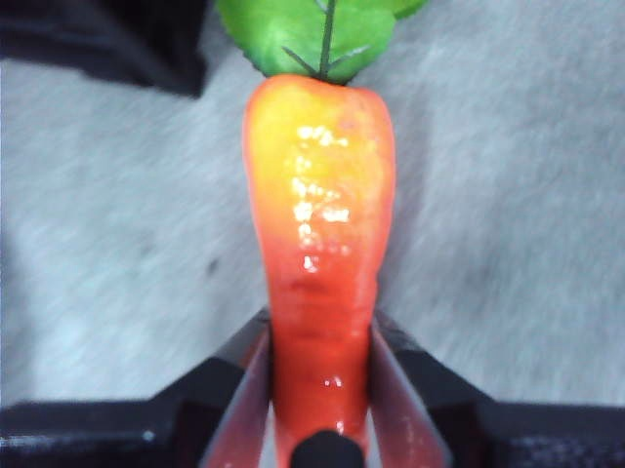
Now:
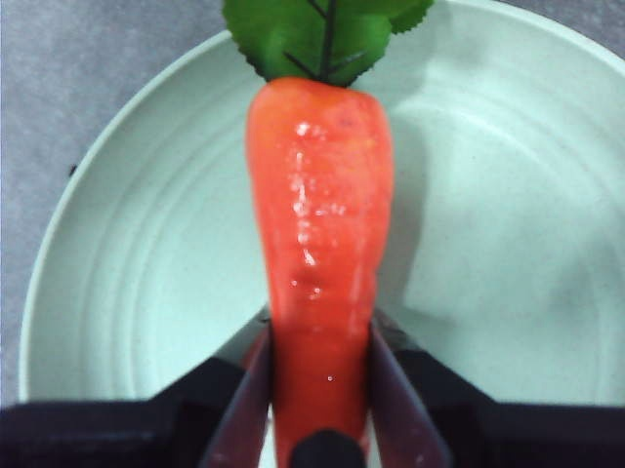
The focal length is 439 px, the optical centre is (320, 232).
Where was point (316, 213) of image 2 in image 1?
moved
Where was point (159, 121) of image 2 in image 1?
out of view
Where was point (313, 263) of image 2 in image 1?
moved
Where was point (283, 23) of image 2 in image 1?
moved
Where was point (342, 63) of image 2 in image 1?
moved
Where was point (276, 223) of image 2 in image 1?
moved
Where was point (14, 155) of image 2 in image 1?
out of view
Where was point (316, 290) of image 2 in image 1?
moved
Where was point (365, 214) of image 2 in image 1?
moved
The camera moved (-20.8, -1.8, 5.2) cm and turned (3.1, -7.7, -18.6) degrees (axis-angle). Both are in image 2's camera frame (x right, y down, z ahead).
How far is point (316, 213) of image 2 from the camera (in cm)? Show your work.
Match in image 1: it moved, so can't triangulate
Depth by eye ~ 10.5 cm
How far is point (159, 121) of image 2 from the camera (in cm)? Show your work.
Match in image 1: out of view, so can't triangulate
Depth by eye ~ 15.0 cm
